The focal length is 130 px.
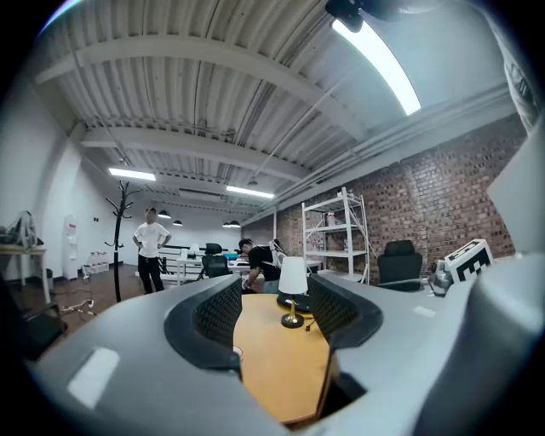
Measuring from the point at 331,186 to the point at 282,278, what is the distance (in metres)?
2.58

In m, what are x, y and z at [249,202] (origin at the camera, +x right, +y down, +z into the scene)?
(-1.020, -0.488, 4.990)

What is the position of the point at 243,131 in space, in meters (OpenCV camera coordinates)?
(-0.533, -1.394, 1.906)

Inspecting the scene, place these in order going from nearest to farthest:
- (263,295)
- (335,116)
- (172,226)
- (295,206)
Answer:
(263,295)
(335,116)
(295,206)
(172,226)

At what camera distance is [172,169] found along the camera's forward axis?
9.238ft

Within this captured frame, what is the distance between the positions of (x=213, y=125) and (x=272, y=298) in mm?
2455

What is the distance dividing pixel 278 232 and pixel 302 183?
2063mm

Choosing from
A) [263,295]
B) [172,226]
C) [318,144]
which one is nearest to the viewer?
[263,295]

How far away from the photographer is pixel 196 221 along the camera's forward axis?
4764 mm

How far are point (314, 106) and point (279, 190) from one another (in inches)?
124.24

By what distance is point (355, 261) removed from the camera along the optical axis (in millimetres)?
1981

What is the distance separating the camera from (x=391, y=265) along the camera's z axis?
1071 millimetres

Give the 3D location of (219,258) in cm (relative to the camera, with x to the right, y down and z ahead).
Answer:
(-90.3, 71.3, 193.0)

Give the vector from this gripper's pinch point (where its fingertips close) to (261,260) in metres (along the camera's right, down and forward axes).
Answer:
(-0.177, 0.502, 1.396)

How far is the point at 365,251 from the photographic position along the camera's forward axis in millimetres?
1747

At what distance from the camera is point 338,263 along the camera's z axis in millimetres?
2299

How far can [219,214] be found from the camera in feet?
16.81

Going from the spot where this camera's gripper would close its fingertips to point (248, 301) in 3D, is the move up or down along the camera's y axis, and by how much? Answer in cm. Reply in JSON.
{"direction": "down", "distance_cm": 60.8}

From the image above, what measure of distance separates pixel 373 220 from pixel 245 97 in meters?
2.63

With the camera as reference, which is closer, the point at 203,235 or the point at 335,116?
the point at 335,116

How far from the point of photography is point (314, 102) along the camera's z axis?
1133mm

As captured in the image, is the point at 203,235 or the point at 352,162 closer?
the point at 352,162

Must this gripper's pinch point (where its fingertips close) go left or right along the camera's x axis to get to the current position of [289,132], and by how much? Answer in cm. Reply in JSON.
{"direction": "right", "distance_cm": 18.5}

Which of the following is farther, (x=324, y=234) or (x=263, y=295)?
(x=324, y=234)

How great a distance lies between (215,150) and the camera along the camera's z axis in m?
1.98

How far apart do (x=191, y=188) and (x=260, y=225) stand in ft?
10.39

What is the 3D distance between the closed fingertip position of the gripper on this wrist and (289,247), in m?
3.81
